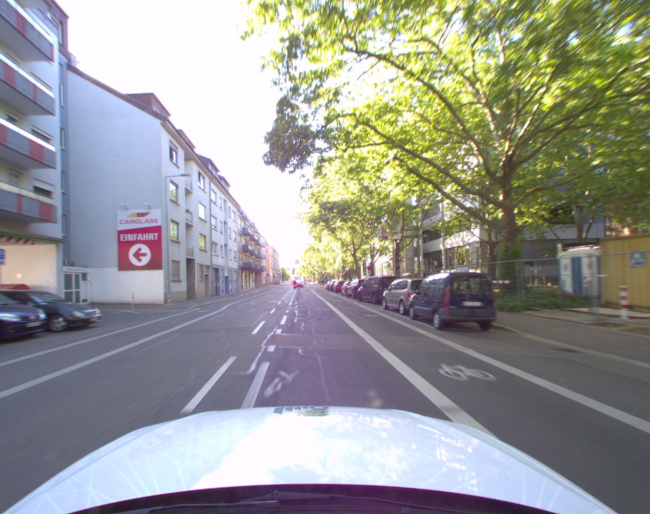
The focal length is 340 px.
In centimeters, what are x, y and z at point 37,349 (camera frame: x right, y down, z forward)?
(-711, 224, 768)

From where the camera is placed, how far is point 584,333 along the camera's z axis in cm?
927

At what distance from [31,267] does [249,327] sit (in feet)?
54.3

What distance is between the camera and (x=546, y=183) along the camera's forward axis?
63.0 ft

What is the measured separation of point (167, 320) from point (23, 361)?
22.5 feet

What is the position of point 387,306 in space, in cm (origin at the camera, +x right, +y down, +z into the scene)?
(312, 253, 1766)

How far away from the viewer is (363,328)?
34.0ft

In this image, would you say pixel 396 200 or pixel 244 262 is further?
pixel 244 262

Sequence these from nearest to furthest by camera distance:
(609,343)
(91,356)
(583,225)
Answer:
(91,356) < (609,343) < (583,225)

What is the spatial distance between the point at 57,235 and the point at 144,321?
1072cm

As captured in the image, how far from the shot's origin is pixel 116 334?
10137mm

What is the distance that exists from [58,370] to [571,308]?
15.4 m

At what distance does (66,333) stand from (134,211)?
1363 centimetres

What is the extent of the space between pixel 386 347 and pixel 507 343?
3055 mm

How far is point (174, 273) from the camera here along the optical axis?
935 inches

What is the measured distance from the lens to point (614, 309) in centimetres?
1222

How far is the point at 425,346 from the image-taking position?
25.1 ft

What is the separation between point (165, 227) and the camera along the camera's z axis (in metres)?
22.4

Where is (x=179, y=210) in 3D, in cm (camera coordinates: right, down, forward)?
(-1120, -349, 2518)

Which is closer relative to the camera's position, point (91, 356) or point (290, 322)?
point (91, 356)

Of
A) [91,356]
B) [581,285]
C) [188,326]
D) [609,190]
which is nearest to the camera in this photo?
[91,356]

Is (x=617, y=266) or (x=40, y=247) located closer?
(x=617, y=266)

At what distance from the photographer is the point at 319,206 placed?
2945 cm
